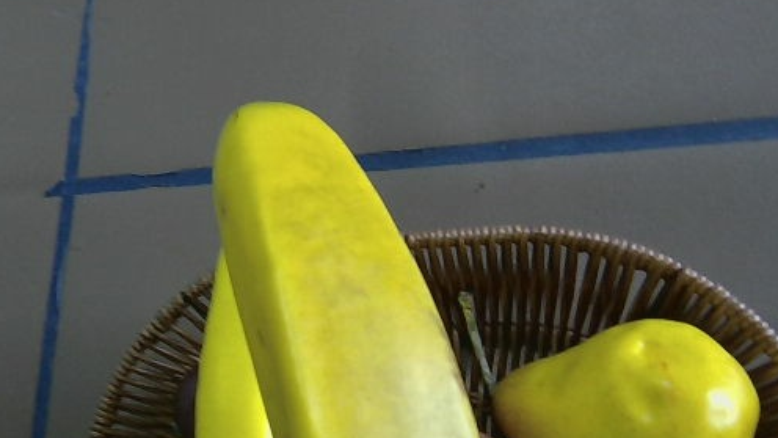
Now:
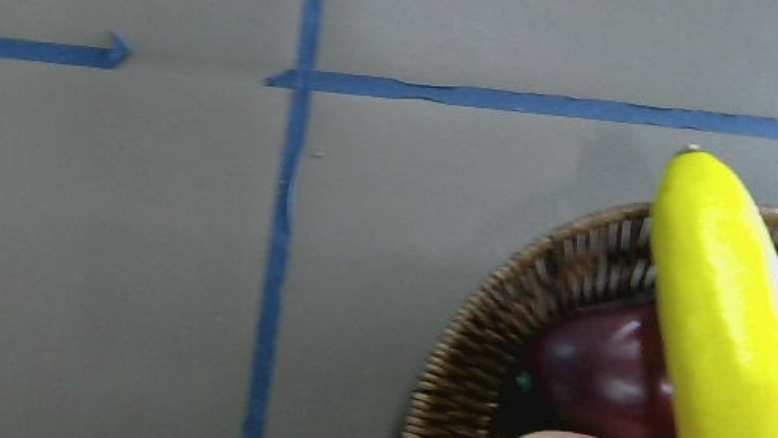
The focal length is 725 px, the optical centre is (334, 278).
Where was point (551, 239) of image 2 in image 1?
[183, 295]
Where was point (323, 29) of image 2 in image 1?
[84, 144]
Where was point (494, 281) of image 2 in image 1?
[142, 339]
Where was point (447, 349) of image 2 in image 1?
[111, 402]
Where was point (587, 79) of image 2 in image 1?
hidden
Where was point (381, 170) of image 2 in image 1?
[123, 252]
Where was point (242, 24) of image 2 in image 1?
[29, 152]
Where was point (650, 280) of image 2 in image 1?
hidden
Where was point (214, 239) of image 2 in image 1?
[8, 326]
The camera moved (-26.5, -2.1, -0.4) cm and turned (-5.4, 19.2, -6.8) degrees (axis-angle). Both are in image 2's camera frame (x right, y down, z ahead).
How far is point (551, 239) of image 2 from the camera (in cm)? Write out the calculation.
In image 1: (183, 295)
Lens distortion: small
Without the rotation = (183, 295) rotated by (5.4, -19.2, 6.8) degrees = (-98, 187)
Parallax in x = -98 - 551 = -649 px
Pixels from centre = -98 - 334 = -432 px
Depth = (focal length × move right - pixels from centre × move ahead) / parallax = (725 × (-26.5) - (-432) × (-0.4)) / (-649) = (-19212.5 - 172.8) / (-649) = -19385.3 / (-649) = 29.9 cm
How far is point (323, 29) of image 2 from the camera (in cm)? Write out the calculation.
In image 1: (84, 144)
Lens distortion: small
Without the rotation = (84, 144) rotated by (5.4, -19.2, 6.8) degrees = (-221, -16)
Parallax in x = -221 - 323 = -544 px
Pixels from centre = -221 - 334 = -555 px
Depth = (focal length × move right - pixels from centre × move ahead) / parallax = (725 × (-26.5) - (-555) × (-0.4)) / (-544) = (-19212.5 - 222) / (-544) = -19434.5 / (-544) = 35.7 cm
